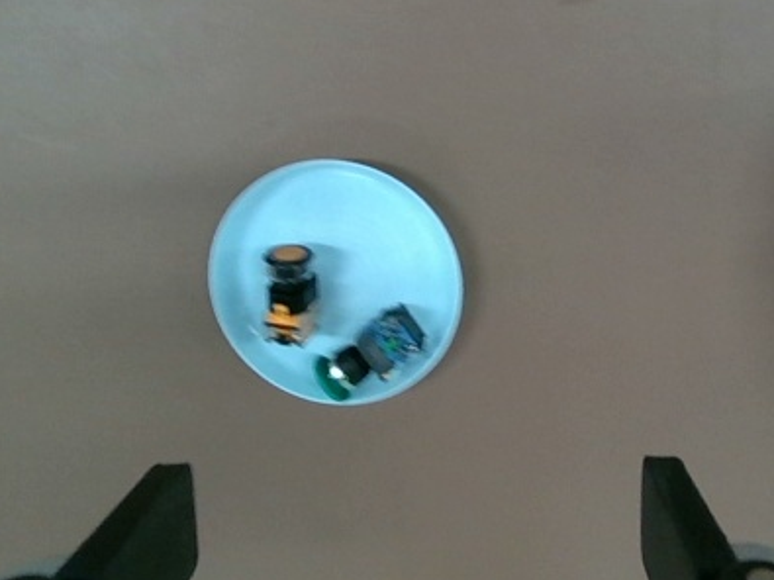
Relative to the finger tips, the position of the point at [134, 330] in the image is higher.
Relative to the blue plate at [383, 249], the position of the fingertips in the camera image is lower.
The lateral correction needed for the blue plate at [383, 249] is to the left.
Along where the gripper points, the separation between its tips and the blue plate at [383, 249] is 15.6 inches.
